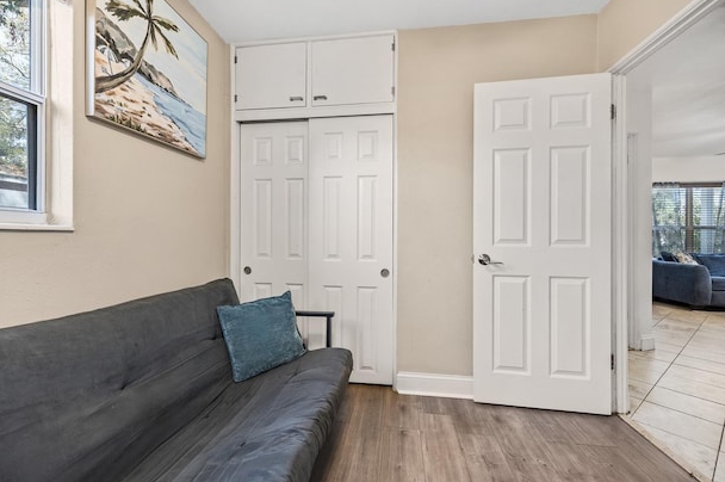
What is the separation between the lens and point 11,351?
0.90m

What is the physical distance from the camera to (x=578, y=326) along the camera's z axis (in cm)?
206

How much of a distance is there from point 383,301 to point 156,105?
1821 mm

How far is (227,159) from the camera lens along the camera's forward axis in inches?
98.4

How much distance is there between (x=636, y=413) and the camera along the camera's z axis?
206 cm

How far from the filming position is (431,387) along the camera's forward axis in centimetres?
231

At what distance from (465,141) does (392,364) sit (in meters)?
1.66

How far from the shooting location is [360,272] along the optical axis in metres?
2.43

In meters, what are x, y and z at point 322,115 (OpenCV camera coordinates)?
(-0.29, -0.92, 2.41)

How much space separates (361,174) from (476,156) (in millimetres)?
791

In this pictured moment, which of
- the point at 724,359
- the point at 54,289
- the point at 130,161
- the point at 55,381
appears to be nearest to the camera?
the point at 55,381

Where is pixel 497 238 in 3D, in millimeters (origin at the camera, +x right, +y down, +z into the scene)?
(873, -19, 2145)

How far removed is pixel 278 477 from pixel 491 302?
1658 mm

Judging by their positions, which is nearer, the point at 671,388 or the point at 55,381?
the point at 55,381

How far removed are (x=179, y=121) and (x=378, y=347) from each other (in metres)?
1.95

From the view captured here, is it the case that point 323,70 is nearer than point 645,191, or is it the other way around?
point 323,70

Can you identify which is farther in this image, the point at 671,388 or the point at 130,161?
the point at 671,388

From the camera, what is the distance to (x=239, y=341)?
171cm

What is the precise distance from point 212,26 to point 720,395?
170 inches

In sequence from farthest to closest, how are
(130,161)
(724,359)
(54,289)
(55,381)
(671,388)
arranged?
(724,359) > (671,388) > (130,161) > (54,289) > (55,381)

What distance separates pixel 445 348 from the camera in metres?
2.33

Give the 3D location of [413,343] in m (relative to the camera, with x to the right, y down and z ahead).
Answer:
(0.36, 0.73, 2.37)

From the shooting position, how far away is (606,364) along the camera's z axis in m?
2.02
